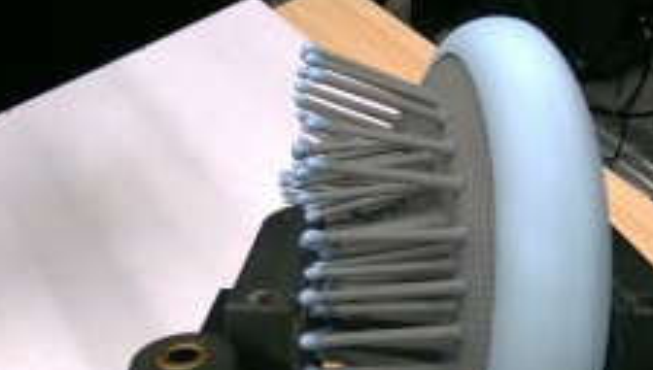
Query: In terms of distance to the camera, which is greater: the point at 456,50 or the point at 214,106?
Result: For the point at 456,50 versus the point at 214,106, the deeper object is the point at 214,106.
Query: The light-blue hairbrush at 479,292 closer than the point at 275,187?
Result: yes
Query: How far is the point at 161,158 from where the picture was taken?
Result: The range from the camera to the point at 161,158 is 504 mm.
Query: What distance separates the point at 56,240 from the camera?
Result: The point at 56,240 sits 461 mm from the camera.
